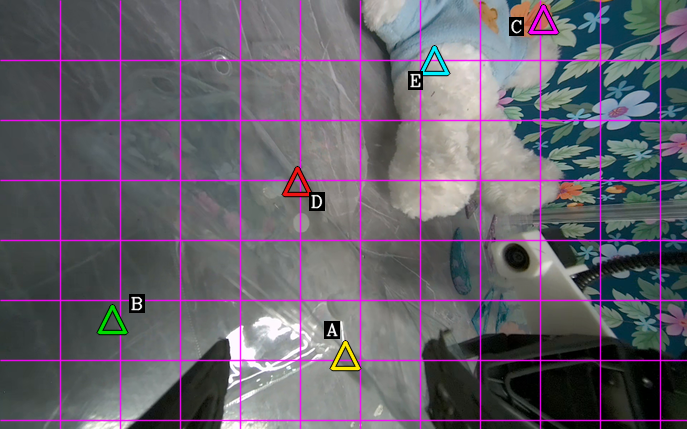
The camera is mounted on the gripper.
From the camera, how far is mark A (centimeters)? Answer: ~20.2 centimeters
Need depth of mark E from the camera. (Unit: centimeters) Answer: ~21.0 centimeters
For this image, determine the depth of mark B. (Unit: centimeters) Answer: ~11.0 centimeters
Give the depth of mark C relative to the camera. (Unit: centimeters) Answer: ~37.5 centimeters
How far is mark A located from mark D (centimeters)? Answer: ~14.1 centimeters
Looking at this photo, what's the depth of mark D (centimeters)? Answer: ~17.9 centimeters
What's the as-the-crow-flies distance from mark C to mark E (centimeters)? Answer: ~33.3 centimeters
